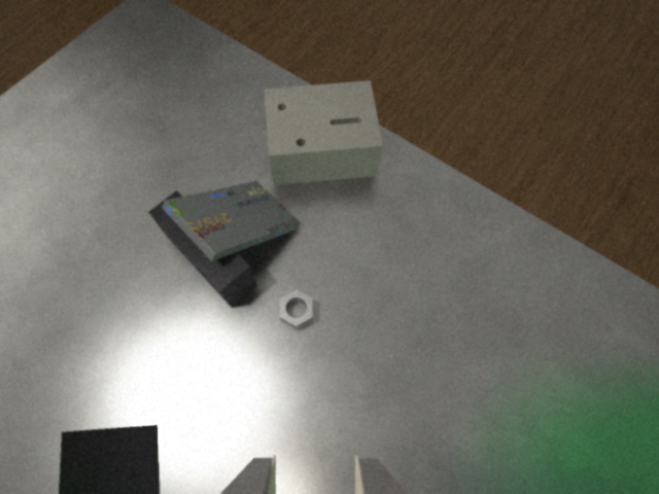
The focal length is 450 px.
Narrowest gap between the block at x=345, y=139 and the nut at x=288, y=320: 13.3 centimetres
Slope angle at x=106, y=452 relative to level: 60°
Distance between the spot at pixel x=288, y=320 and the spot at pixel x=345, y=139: 19.5 centimetres
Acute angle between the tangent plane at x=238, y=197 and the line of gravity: 52°
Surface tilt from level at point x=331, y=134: 0°
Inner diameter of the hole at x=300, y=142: 1.0 centimetres
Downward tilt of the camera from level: 67°
